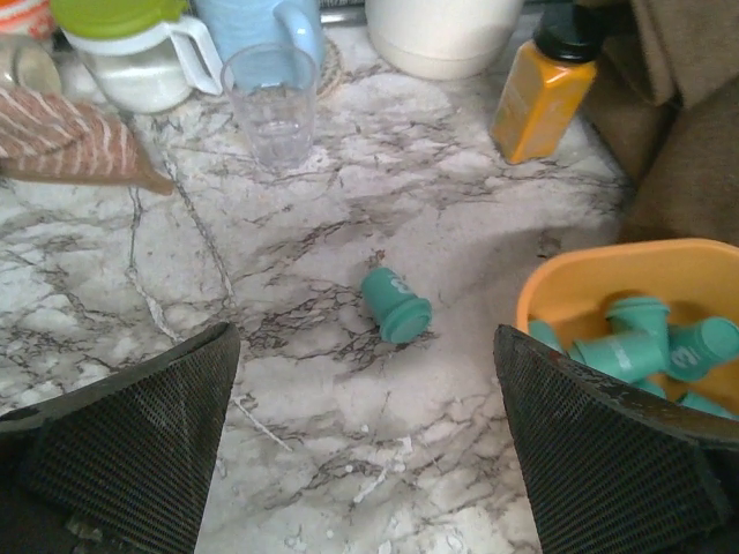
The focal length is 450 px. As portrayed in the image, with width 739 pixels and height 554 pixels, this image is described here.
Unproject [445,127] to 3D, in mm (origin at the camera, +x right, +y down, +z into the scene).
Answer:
(64, -127, 378)

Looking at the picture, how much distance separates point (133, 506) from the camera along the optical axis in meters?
0.085

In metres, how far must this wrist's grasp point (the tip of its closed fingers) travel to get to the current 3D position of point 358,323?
0.148

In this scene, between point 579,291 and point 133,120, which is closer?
point 579,291

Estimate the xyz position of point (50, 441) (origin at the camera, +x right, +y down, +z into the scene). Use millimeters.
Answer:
(-45, 23, 63)

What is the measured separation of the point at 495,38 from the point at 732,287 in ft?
0.837

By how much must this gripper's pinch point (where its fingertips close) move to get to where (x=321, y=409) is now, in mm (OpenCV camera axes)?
(-22, 61, 123)

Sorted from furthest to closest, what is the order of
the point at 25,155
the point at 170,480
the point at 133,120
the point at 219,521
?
the point at 133,120
the point at 25,155
the point at 219,521
the point at 170,480

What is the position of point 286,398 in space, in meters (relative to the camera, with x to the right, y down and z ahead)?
(-0.050, 0.073, 0.274)

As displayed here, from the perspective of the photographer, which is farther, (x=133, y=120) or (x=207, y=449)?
(x=133, y=120)

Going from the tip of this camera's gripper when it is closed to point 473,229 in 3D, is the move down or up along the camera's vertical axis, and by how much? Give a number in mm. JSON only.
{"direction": "up", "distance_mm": 55}

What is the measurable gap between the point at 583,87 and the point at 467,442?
0.244 metres

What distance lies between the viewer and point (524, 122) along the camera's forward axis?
0.323 metres

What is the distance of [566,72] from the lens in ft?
0.944

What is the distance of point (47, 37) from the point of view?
1.193ft

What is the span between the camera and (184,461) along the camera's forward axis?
4.26 inches

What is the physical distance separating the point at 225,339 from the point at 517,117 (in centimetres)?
28.1

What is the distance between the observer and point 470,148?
0.369m

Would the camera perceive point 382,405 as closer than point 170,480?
No

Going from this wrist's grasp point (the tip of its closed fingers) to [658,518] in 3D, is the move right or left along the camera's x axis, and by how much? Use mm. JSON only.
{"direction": "right", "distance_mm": 49}

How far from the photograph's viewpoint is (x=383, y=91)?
395 mm

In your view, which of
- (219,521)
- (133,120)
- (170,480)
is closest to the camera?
(170,480)

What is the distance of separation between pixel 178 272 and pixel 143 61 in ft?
0.547

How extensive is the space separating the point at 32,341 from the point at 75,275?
0.161ft

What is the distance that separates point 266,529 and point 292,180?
0.774ft

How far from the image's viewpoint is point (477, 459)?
0.860 feet

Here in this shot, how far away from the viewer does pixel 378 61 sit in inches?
16.24
